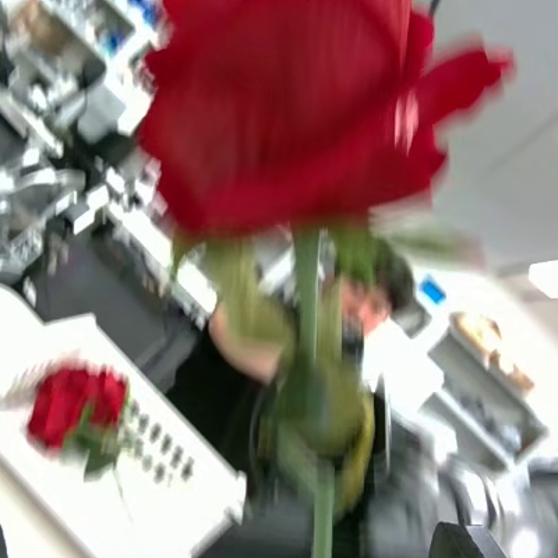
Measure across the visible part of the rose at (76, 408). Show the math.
True size ≈ 12.1 cm
Endpoints: (35, 398), (119, 419)
Size in pixels = sqrt((119 - 35)^2 + (419 - 398)^2) = 87 px
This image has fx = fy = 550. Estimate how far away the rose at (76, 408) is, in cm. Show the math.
Distance from the camera = focal length * true size / size in pixels = 550 * 12.1 / 87 = 76.5 cm
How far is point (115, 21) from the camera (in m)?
6.314
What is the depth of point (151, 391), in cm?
86.9
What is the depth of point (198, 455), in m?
0.856
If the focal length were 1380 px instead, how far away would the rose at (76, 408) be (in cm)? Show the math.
Distance from the camera = focal length * true size / size in pixels = 1380 * 12.1 / 87 = 191.9 cm
